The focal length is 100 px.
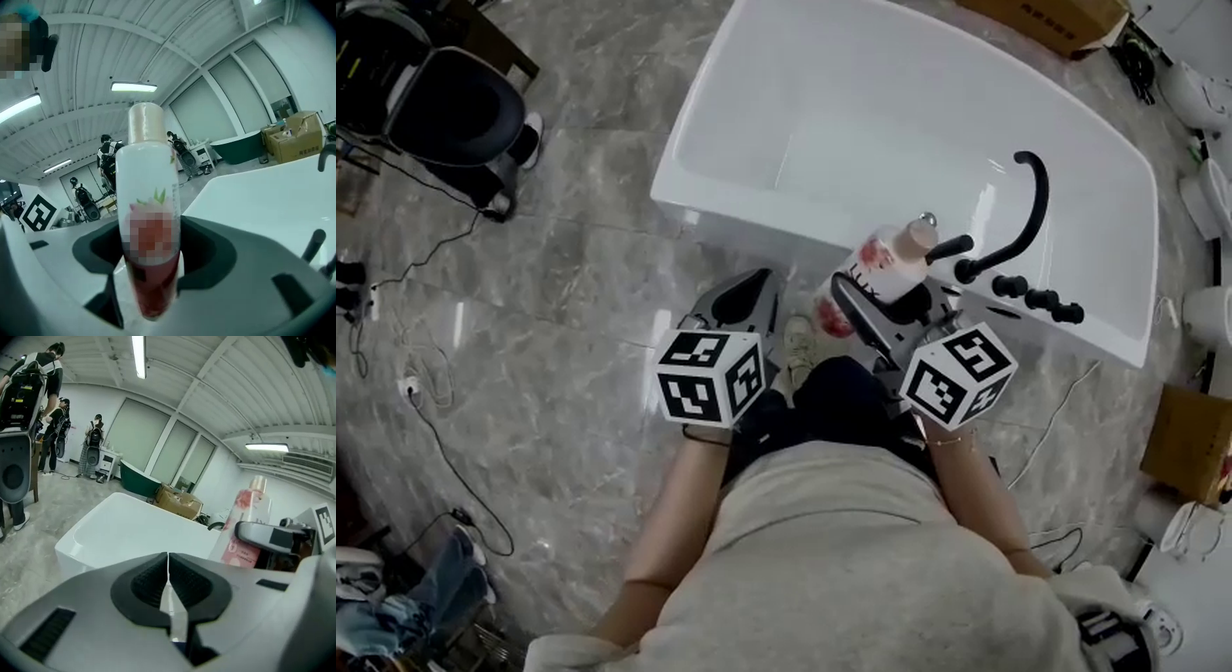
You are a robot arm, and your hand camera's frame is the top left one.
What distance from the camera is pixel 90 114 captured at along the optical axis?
184.8 centimetres

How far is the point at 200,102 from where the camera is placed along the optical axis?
292.6 centimetres

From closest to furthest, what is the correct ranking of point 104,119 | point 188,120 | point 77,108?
point 77,108 → point 104,119 → point 188,120

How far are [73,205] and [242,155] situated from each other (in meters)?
7.46

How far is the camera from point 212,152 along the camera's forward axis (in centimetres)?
315.6

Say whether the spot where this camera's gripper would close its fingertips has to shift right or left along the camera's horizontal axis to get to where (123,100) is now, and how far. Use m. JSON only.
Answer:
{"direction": "left", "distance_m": 1.247}

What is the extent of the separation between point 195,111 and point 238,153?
79.09 inches

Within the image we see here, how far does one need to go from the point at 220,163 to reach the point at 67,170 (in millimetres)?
6943

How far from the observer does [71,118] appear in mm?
1541

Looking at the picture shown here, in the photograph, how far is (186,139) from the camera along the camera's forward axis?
3.83 m

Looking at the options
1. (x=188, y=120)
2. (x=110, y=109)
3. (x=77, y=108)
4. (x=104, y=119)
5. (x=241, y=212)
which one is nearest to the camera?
(x=241, y=212)

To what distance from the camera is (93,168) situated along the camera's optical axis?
4654mm

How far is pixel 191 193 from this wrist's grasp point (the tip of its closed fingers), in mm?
2222

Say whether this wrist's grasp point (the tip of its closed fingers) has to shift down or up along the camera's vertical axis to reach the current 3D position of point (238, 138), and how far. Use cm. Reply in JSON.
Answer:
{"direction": "up", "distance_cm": 83.0}

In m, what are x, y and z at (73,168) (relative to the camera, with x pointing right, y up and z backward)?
(-4.997, -0.064, -3.898)

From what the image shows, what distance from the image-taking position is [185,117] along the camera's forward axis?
3465mm

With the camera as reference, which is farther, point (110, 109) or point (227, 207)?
point (110, 109)

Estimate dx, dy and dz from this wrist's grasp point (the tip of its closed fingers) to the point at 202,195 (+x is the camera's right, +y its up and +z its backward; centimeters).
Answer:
(30.7, -17.4, -68.5)

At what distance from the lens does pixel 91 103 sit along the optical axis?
1.76m

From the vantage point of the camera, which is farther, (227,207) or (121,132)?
(121,132)

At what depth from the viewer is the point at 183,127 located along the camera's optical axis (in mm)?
3700

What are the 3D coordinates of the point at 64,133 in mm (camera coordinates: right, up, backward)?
(-3057, 1053, -1905)

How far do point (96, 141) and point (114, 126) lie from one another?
1057 millimetres

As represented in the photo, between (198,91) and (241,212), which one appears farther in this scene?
(198,91)

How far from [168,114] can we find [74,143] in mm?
3902

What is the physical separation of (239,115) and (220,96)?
29.10 inches

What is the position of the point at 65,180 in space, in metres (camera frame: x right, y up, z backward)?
(-5.461, -0.721, -3.632)
